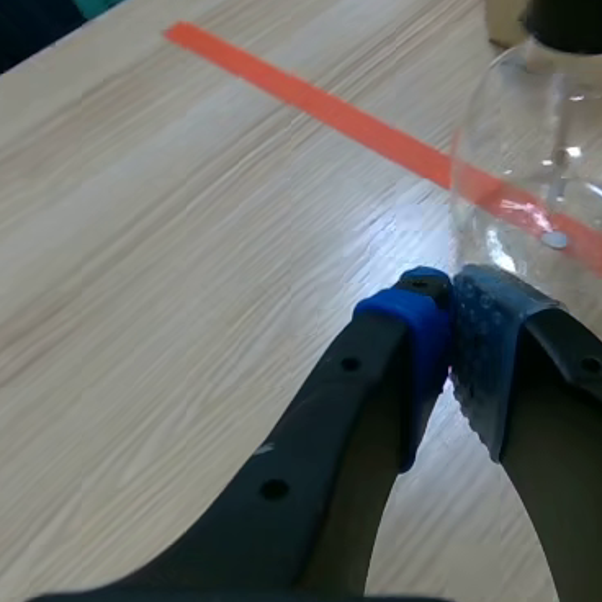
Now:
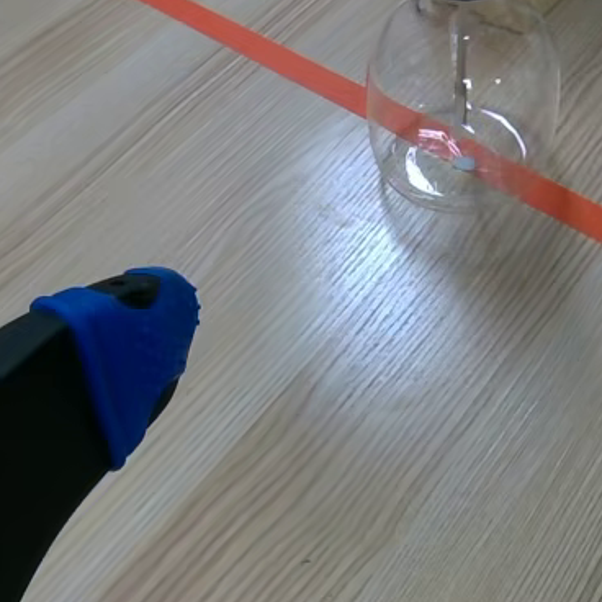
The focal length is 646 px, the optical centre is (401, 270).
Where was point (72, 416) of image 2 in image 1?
on the gripper
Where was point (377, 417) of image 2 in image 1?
[456, 551]
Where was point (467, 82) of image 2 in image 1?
[572, 150]
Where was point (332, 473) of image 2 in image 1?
out of view
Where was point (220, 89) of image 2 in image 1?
[279, 149]
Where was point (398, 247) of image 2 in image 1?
hidden
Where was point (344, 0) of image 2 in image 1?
[415, 58]
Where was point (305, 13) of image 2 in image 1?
[373, 71]
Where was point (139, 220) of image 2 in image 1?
[184, 293]
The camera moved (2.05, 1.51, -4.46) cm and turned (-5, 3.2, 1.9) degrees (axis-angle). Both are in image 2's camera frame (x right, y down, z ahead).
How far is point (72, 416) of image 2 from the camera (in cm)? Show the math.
Same point in image 1: it moves with the camera, so can't triangulate
Depth: about 8.3 cm
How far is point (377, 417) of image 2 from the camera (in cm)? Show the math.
Same point in image 1: (456, 551)
Lens distortion: small
With the camera's turn undone = (456, 551) rotated by (5, -3.2, -1.9) degrees = (427, 484)
Disparity in y = 484 - 417 = 67 px
Pixels from centre = 484 - 270 = 214 px
Depth = (focal length * move down - pixels from centre * move ahead) / disparity = (646 * 1.51 - 214 * (-4.46)) / 67 = (975.46 - (-954.44)) / 67 = 1929.9 / 67 = 28.8 cm
